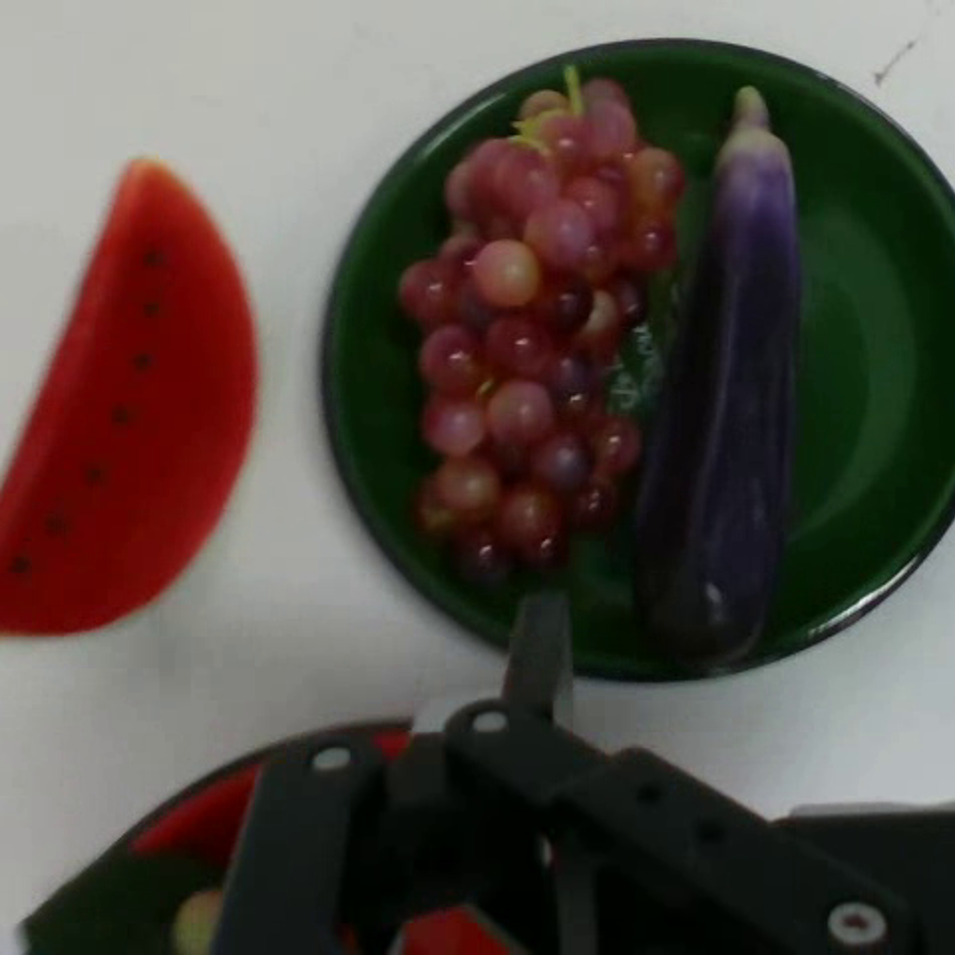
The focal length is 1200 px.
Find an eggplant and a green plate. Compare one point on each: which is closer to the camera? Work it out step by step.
Eggplant: at (709, 522), depth ≈ 35.1 cm
Green plate: at (900, 337), depth ≈ 41.6 cm
Comparison: 35.1 < 41.6
Closer: eggplant
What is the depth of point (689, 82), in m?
0.432
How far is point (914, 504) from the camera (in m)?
0.388
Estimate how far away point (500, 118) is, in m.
0.420
